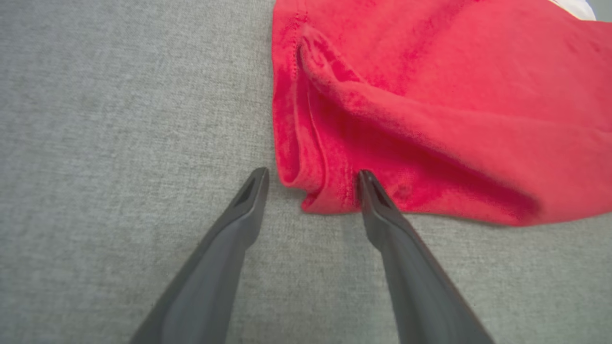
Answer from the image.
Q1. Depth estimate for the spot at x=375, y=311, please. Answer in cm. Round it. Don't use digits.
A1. Nine centimetres

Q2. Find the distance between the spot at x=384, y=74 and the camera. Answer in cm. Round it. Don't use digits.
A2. Thirteen centimetres

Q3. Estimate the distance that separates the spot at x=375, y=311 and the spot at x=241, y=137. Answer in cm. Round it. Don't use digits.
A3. Nine centimetres

